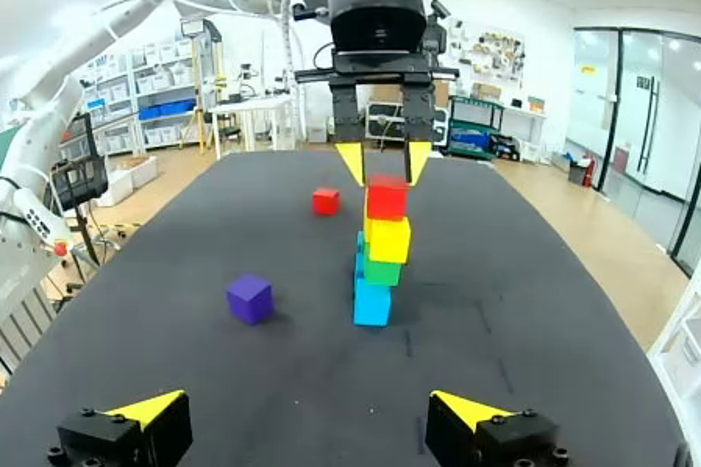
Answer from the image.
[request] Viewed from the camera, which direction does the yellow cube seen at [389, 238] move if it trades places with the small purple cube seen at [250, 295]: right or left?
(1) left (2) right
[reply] (1)
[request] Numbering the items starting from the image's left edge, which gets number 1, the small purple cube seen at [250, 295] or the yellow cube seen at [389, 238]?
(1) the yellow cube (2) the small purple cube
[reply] (2)
